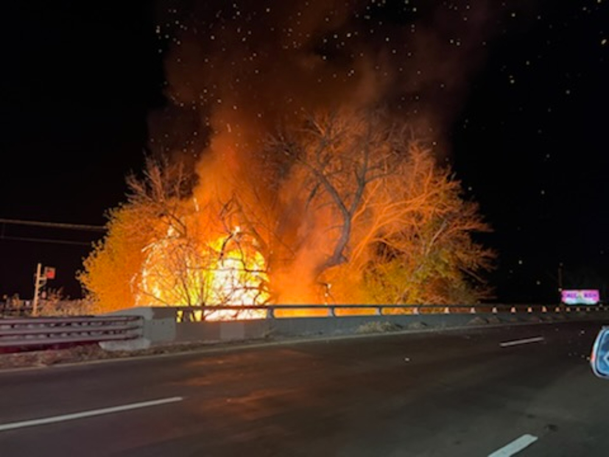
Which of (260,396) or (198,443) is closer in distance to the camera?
(198,443)

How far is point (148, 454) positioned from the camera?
4.40 m

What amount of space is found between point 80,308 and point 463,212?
804 inches

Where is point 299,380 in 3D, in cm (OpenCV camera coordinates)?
(-8, 244, 797)

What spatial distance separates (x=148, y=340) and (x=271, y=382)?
4796mm

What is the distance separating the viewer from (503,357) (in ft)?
37.1

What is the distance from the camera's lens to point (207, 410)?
5914 millimetres

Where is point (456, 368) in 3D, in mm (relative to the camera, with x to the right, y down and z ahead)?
(2922, 2700, 9539)

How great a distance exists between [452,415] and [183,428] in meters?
3.23

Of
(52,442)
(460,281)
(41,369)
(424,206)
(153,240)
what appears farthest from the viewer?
(460,281)

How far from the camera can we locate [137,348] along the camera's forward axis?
440 inches

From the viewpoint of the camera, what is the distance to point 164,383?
7.48 metres

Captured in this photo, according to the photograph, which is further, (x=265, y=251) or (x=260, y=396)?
(x=265, y=251)

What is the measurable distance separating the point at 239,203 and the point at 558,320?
2176 centimetres

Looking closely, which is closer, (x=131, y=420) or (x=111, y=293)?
(x=131, y=420)

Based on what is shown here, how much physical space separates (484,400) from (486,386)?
1067 mm

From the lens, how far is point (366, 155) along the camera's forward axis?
22.4 metres

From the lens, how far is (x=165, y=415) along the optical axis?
564 cm

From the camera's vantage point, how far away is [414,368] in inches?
369

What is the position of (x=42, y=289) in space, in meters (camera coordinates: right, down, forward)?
(-27.21, 6.29, 51.47)

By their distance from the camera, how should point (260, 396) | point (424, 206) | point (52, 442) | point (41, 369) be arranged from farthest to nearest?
point (424, 206) → point (41, 369) → point (260, 396) → point (52, 442)

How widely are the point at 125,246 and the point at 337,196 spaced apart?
1219 centimetres

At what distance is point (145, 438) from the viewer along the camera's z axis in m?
4.84
